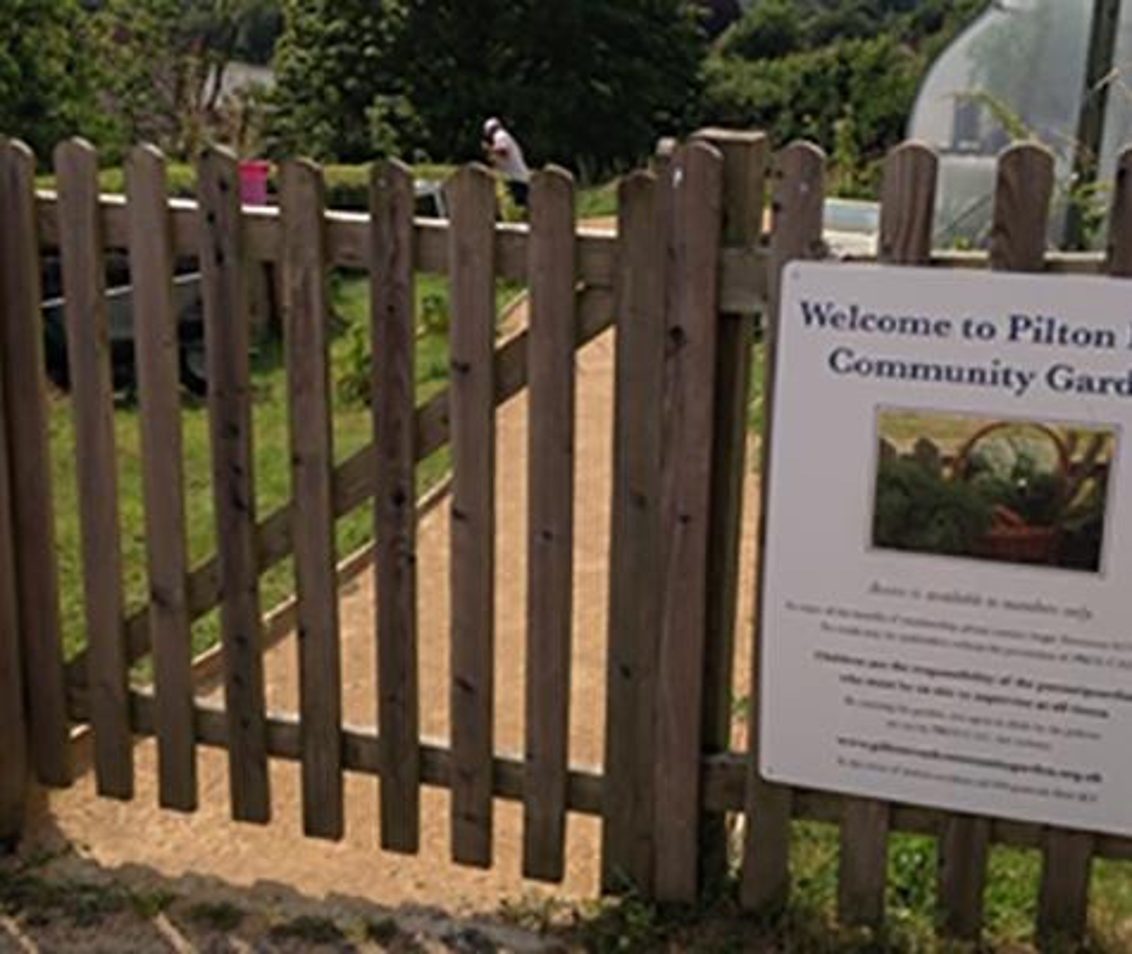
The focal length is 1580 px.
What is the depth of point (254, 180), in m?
7.758
